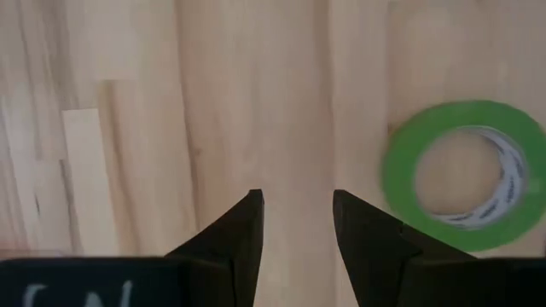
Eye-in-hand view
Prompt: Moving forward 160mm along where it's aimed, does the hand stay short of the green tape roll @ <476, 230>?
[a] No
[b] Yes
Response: a

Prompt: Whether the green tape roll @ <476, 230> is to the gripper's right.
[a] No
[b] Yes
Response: b

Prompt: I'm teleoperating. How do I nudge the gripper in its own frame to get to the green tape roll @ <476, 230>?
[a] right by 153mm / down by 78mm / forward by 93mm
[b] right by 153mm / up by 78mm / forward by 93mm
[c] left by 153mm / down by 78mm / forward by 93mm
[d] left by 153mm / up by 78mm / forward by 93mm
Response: a

